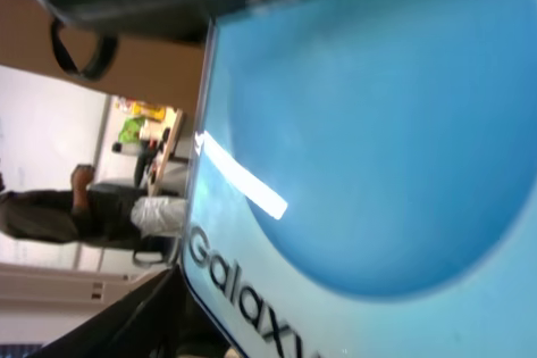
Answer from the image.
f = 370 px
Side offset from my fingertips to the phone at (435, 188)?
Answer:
Right 14 millimetres
